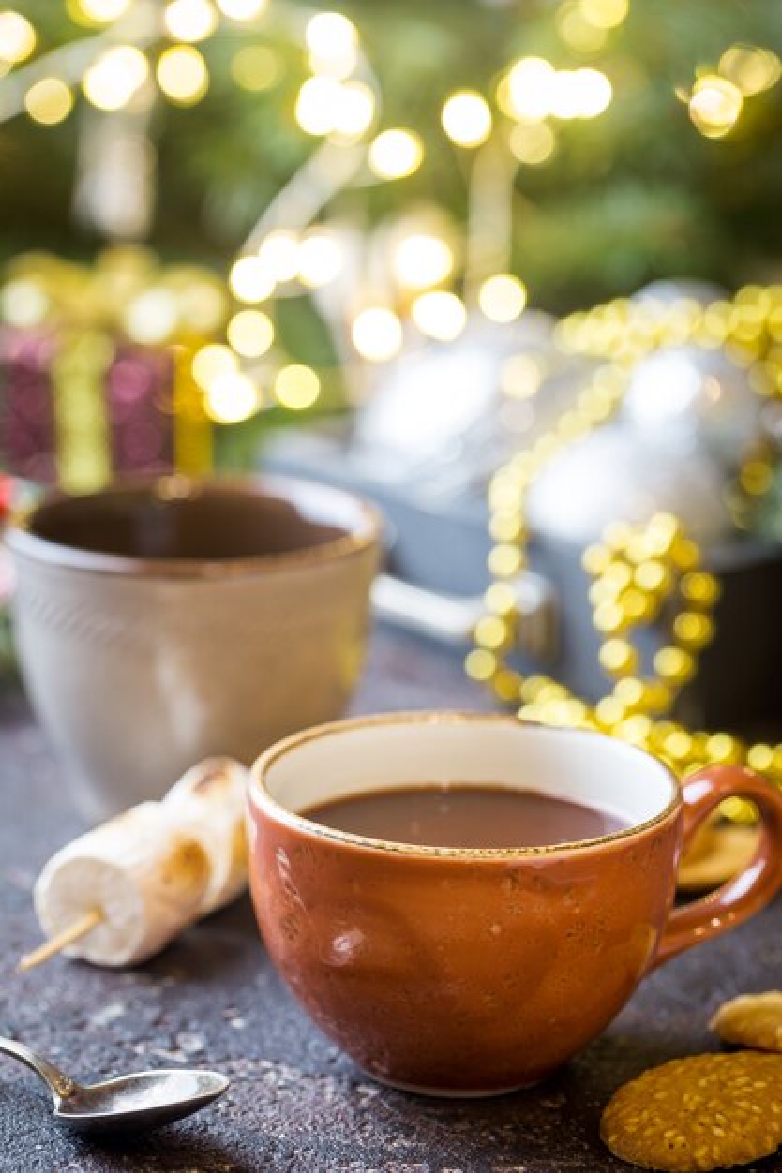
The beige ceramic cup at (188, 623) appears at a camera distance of 598 mm.
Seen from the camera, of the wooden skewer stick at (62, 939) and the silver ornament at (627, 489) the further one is the silver ornament.
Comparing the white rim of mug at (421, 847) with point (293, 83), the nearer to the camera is the white rim of mug at (421, 847).
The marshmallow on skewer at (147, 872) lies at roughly 555 mm from the camera.
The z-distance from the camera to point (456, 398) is 818 mm.
